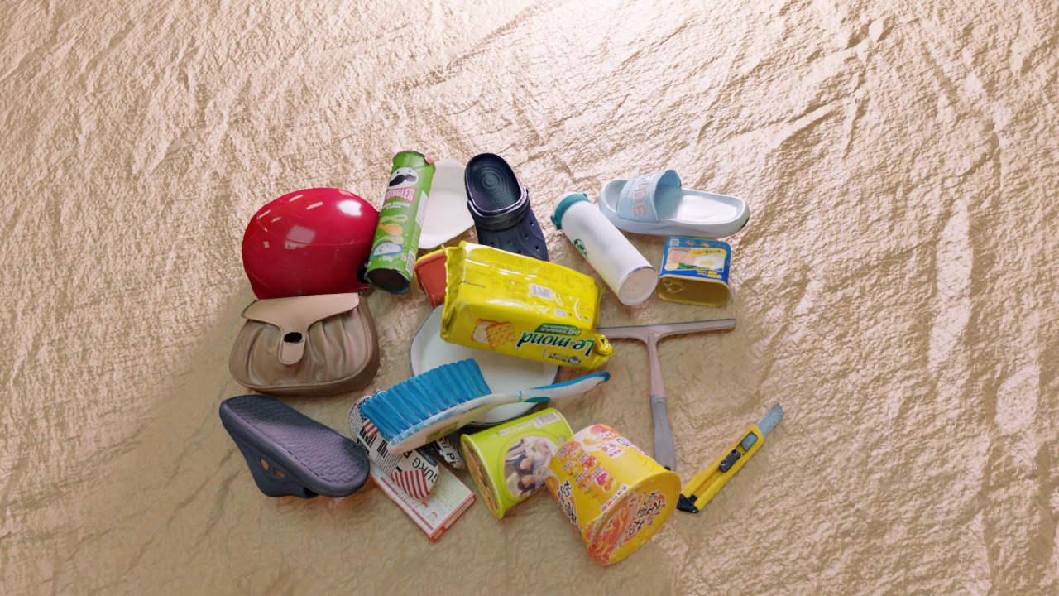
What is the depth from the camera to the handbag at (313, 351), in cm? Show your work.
Opposite edges: (229, 357), (379, 346)
Actual span across the view ≈ 21.4 cm
Span in pixels = √((379 − 229)² + (357 − 346)²) = 150 px
Focal length ≈ 760 px
Depth = focal length × actual span ÷ span in pixels = 760 × 21.4 ÷ 150 = 108.4 cm
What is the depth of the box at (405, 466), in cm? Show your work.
Opposite edges: (350, 412), (435, 486)
Actual span across the view ≈ 14.4 cm
Span in pixels = √((435 − 350)² + (486 − 412)²) = 113 px
Depth = focal length × actual span ÷ span in pixels = 760 × 14.4 ÷ 113 = 96.8 cm
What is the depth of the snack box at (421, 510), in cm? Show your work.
Opposite edges: (373, 463), (444, 533)
Actual span across the view ≈ 13.0 cm
Span in pixels = √((444 − 373)² + (533 − 463)²) = 100 px
Depth = focal length × actual span ÷ span in pixels = 760 × 13.0 ÷ 100 = 98.8 cm
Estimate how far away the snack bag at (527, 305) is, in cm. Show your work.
Opposite edges: (442, 316), (614, 351)
Actual span across the view ≈ 23.8 cm
Span in pixels = √((614 − 442)² + (351 − 316)²) = 176 px
Depth = focal length × actual span ÷ span in pixels = 760 × 23.8 ÷ 176 = 102.8 cm
